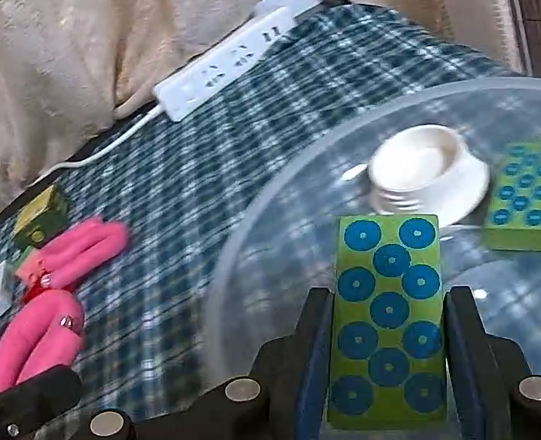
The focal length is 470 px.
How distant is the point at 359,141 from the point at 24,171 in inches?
22.11

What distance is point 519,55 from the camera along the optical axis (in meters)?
0.518

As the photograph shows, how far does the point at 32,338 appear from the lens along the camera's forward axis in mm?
192

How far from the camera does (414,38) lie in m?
0.386

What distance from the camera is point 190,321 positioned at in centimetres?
27.2

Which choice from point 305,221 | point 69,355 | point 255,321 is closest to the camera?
point 69,355

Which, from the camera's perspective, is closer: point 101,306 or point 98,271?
point 101,306

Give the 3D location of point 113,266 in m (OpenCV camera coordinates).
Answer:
(-0.129, 0.038, 0.363)

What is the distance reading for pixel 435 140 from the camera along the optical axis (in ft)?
0.768

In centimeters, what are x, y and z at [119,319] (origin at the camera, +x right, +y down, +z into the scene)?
(-10.8, 6.9, 31.0)

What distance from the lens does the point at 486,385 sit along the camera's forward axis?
7.5 centimetres

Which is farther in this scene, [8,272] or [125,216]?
[8,272]

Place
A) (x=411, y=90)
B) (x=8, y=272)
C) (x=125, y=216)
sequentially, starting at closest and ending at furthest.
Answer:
(x=411, y=90), (x=125, y=216), (x=8, y=272)

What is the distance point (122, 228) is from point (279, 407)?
0.318 m

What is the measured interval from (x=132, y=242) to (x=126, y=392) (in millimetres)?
143

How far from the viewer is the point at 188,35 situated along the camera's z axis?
468 mm

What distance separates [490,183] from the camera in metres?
0.221

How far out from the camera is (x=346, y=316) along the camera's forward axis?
0.384 feet

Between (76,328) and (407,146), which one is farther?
(407,146)

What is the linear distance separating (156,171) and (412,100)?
276mm

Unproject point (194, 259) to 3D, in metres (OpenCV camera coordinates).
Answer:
(-0.052, 0.026, 0.310)

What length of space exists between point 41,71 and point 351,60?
0.369 m

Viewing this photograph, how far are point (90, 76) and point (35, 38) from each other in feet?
0.289
